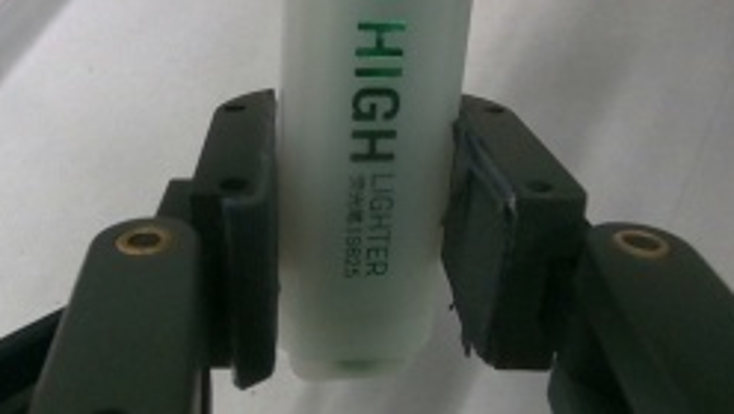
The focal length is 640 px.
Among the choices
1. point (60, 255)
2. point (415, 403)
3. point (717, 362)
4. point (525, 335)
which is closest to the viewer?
point (717, 362)

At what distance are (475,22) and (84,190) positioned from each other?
0.363 ft

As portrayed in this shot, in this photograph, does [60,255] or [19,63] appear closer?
[60,255]

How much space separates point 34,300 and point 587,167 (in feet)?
0.44

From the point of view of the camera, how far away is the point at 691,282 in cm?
7.5

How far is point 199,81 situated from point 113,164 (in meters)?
0.03

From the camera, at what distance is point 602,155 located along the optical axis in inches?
5.99

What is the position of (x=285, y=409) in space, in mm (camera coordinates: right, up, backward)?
(-17, -42, -132)

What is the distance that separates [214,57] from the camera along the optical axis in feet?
0.57

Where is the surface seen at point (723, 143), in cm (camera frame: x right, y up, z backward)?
(8.0, 1.4, -15.1)

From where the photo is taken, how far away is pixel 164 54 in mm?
176

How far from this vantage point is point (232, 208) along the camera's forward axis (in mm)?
78

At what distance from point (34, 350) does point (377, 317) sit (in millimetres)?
54

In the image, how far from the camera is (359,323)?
10.7cm

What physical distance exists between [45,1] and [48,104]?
0.134ft

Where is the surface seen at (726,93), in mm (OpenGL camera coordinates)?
(84, 27, -157)

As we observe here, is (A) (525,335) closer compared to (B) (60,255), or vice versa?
(A) (525,335)

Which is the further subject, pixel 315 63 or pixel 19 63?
pixel 19 63

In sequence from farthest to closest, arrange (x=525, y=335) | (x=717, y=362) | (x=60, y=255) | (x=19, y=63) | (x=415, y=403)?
(x=19, y=63) > (x=60, y=255) > (x=415, y=403) > (x=525, y=335) > (x=717, y=362)

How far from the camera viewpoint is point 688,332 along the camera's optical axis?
2.63 inches

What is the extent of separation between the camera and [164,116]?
16.7cm

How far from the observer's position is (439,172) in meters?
0.10
